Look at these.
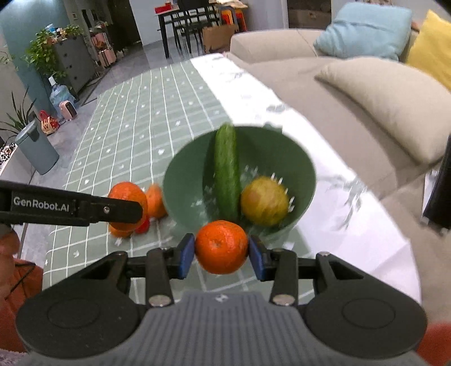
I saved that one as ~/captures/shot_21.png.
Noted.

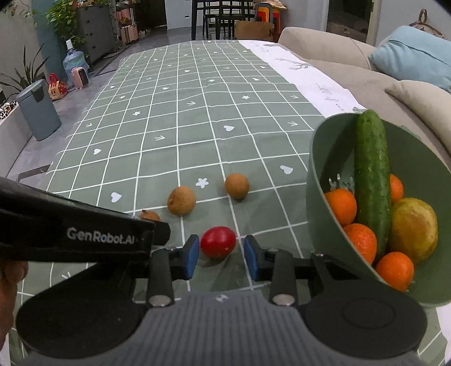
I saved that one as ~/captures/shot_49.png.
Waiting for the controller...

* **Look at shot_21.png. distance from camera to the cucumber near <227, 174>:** 29 cm
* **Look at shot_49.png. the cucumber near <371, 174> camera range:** 15 cm
